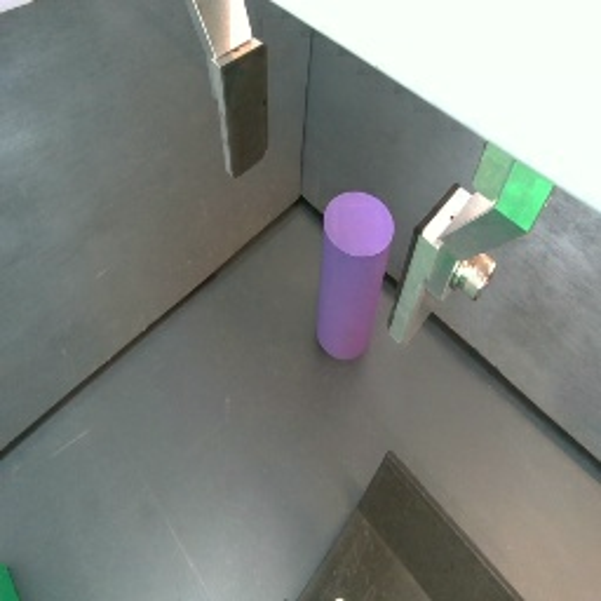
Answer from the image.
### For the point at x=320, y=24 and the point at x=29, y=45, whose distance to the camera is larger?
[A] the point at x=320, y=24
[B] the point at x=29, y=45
[B]

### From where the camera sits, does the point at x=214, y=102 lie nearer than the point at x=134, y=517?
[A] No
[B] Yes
[A]

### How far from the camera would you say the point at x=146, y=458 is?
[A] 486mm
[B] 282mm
[B]

